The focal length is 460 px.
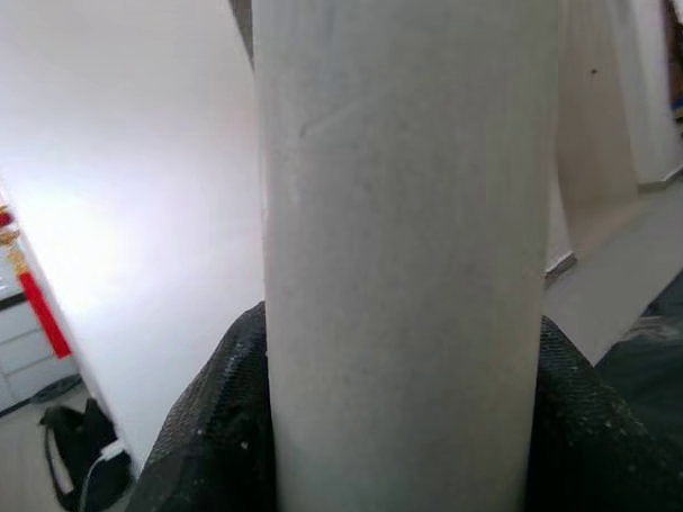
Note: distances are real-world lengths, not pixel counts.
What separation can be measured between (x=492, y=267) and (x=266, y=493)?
4.2 cm

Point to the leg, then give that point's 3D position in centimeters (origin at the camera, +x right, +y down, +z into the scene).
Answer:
(397,250), at (0.6, -0.1, 5.1)

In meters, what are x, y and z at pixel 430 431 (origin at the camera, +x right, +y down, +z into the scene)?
(0.011, 0.021, 0.053)

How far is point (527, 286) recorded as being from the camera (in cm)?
5.5

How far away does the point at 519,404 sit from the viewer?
0.188 ft

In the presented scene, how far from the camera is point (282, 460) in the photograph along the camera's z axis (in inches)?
2.39

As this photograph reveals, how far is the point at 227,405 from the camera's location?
6.1 cm

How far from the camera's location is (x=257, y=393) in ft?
0.208

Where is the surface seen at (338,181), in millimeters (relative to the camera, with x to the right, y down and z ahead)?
(0, -9, 52)

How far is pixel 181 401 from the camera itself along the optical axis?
6.5cm

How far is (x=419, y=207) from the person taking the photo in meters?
0.051

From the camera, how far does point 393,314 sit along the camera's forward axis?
0.170 feet

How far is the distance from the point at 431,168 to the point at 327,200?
0.041 feet

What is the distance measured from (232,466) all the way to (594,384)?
5.1 centimetres
